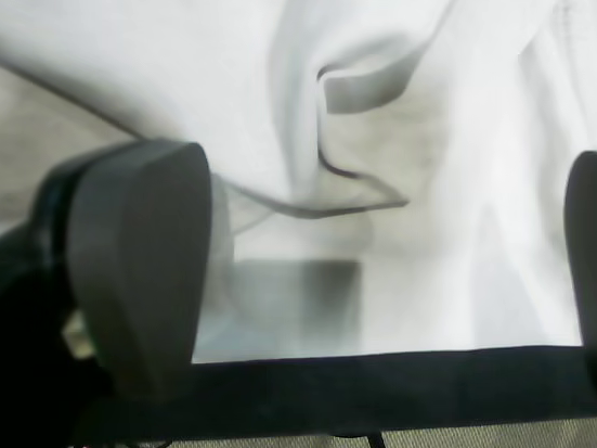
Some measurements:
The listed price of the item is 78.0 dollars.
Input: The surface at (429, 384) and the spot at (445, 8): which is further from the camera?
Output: the surface at (429, 384)
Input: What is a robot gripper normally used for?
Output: It is normally used for grasping and moving objects.
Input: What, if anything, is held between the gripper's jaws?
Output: The jaws are apart and don't appear to be holding anything.
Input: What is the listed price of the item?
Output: The listed price is 78.0 dollars.
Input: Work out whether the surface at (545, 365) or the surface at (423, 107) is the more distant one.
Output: the surface at (545, 365)
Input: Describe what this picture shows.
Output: A close view of rumpled white fabric with folds and shadows, a dark strip running below it, and dark gripper fingers at the left and right edges.
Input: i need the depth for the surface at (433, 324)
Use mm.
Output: 173 mm
